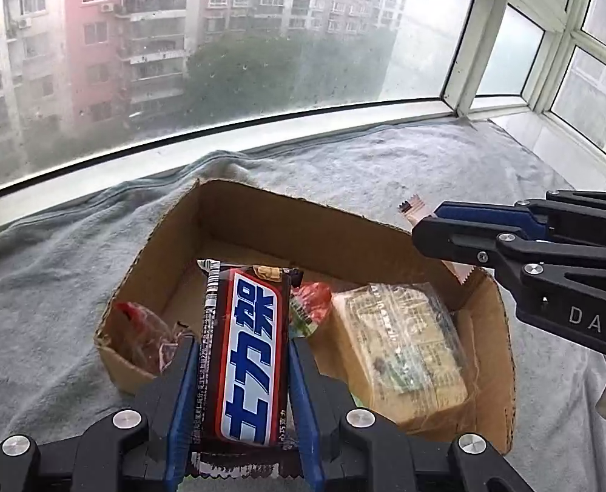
grey towel visible: Yes.
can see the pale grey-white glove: No.
